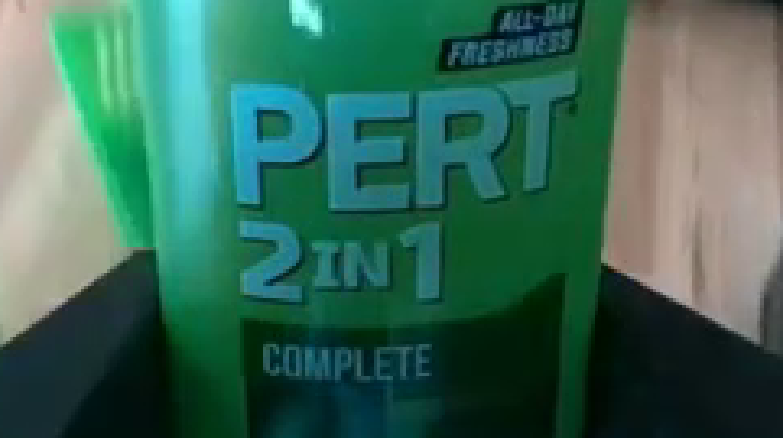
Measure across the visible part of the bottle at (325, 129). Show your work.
True size ~ 3.6 cm
Edge pixels: (147, 129), (609, 129)
Apparent size = 609 - 147 = 462 px
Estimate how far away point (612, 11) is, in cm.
7.9
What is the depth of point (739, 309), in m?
0.43
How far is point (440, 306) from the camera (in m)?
0.08
